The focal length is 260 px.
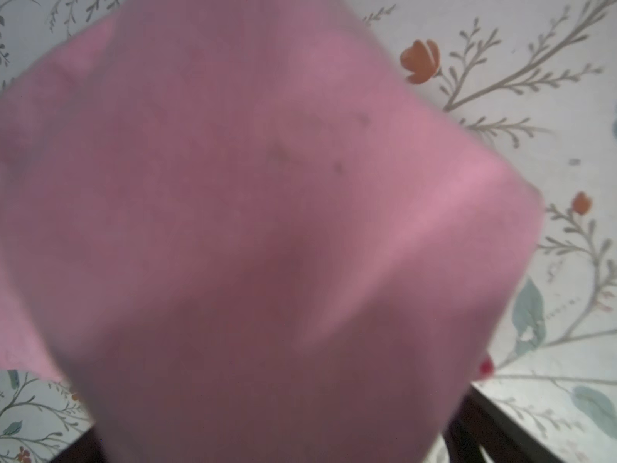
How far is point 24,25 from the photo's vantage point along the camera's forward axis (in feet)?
0.520

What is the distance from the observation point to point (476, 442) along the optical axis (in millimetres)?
74

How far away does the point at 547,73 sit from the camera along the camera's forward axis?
0.313ft

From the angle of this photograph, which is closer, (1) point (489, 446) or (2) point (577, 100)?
(1) point (489, 446)

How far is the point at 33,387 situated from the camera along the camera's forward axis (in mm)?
189

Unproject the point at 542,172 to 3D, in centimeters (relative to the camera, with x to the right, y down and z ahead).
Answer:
(8.7, -2.1, 9.9)

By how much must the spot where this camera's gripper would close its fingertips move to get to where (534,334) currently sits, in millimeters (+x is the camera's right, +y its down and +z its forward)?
(92, -13, 10)

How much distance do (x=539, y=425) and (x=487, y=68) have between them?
134 millimetres

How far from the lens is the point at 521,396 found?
0.352 feet

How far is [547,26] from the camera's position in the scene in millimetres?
94

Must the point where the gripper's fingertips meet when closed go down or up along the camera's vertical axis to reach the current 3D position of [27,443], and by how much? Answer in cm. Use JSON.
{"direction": "down", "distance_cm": 10.3}

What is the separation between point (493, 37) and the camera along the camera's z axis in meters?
0.099

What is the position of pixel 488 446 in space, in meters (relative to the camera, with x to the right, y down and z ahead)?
(0.047, 0.052, 0.068)

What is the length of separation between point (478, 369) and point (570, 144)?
0.287ft

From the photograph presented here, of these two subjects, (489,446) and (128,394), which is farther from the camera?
(128,394)

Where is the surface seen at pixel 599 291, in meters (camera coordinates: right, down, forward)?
(0.107, 0.021, 0.098)

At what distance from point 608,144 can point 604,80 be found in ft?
0.067

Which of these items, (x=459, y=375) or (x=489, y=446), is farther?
(x=459, y=375)

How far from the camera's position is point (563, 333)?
0.102 m

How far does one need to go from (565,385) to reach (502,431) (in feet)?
0.215

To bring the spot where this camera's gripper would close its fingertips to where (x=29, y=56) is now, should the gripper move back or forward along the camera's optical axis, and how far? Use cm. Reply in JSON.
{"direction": "forward", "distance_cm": 6.6}

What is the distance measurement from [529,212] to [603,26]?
61 mm

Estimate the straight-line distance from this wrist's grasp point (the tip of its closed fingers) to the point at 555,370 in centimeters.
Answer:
10.0

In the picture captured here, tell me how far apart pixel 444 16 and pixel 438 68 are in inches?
0.71

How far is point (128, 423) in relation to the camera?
6.9 centimetres
